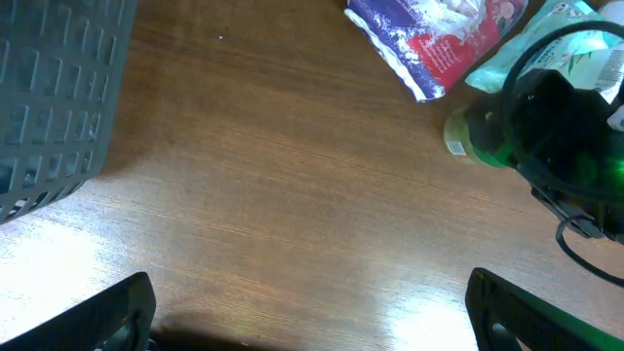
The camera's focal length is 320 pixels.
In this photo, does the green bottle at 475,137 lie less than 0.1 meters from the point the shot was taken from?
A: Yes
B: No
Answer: B
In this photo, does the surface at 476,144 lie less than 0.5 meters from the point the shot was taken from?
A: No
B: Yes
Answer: B
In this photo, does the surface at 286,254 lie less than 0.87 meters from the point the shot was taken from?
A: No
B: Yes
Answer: B
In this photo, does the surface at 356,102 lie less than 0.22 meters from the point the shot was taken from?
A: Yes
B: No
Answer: B
